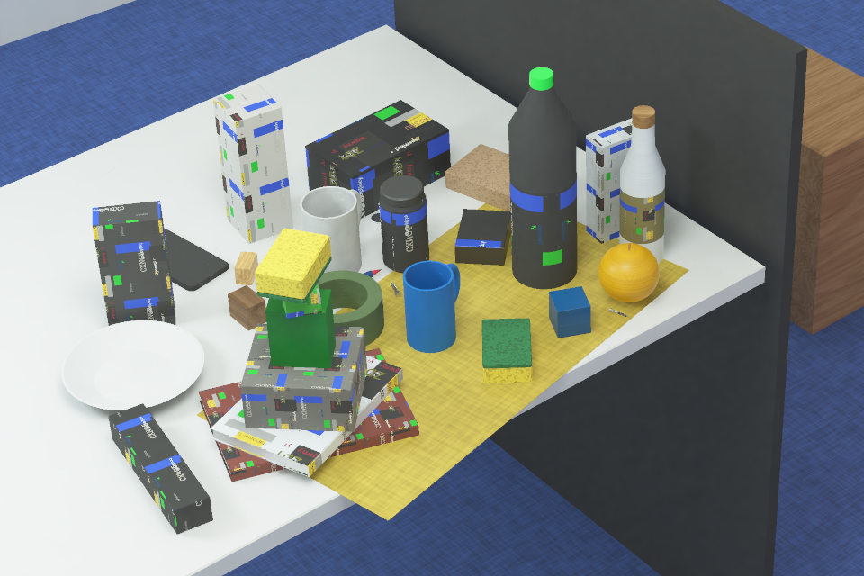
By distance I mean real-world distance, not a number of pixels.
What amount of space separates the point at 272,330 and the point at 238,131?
40.8cm

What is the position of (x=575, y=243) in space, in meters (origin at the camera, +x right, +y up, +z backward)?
(0.192, 0.060, -3.009)

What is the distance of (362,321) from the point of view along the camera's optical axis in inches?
114.64

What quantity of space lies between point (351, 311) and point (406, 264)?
0.517 feet

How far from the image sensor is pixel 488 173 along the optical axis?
10.480 ft

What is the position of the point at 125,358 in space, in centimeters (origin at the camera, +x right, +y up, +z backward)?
(-39.9, -9.2, -293.3)

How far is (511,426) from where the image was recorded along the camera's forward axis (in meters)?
3.852

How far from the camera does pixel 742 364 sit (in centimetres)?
322.0

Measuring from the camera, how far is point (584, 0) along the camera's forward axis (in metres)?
3.175

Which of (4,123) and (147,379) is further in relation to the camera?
(4,123)

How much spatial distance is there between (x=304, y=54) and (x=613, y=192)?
2.055 m

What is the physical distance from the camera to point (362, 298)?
2980 mm

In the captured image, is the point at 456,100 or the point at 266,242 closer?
the point at 266,242

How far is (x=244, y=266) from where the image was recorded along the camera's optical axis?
3043 mm

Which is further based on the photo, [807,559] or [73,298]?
[807,559]

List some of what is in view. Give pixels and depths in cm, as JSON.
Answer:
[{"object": "bottle", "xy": [543, 186], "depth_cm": 291.9}, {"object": "cube", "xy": [570, 312], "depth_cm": 291.1}]

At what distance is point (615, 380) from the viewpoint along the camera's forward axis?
138.52 inches

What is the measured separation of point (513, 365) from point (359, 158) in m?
0.463
